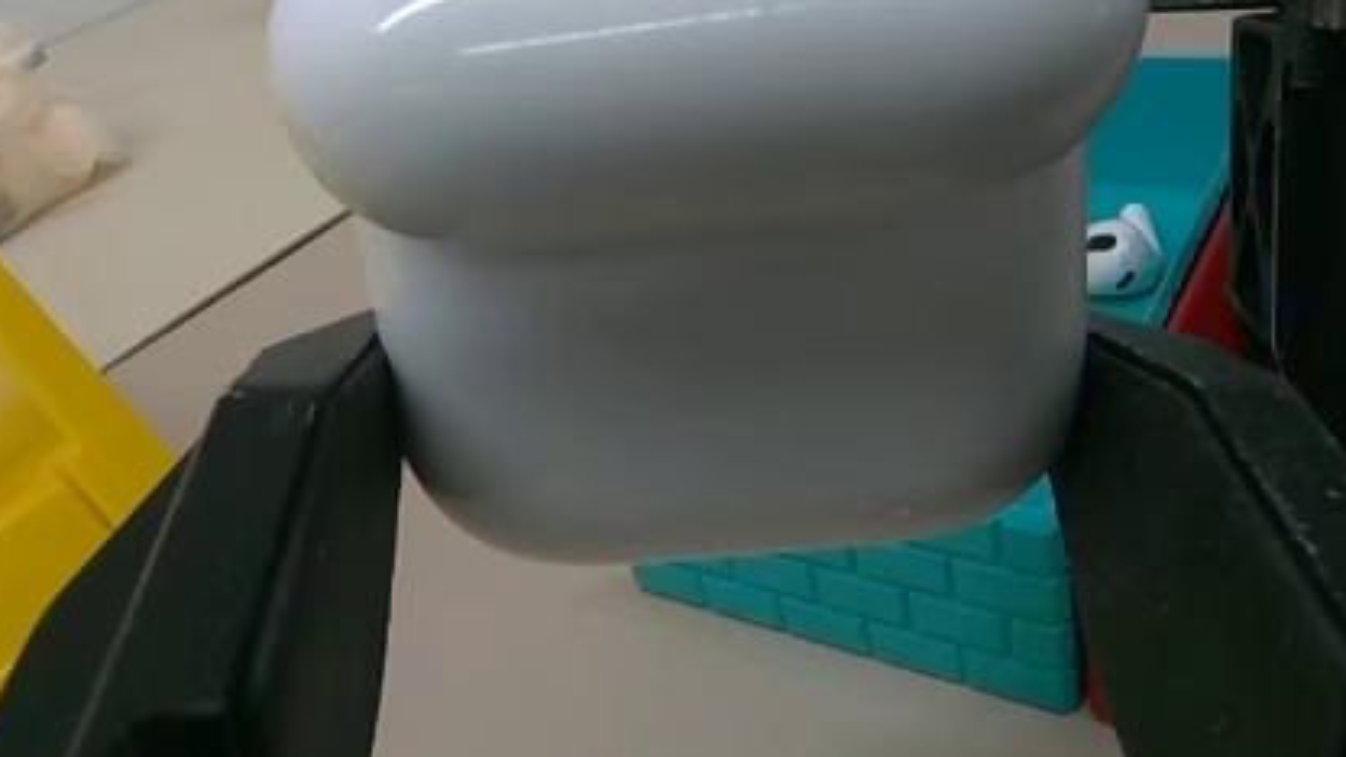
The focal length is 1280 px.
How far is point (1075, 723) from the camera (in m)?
0.17
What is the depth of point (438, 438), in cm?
9.0
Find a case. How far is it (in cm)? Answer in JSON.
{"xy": [729, 153], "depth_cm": 7.0}
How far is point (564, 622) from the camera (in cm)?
20.5
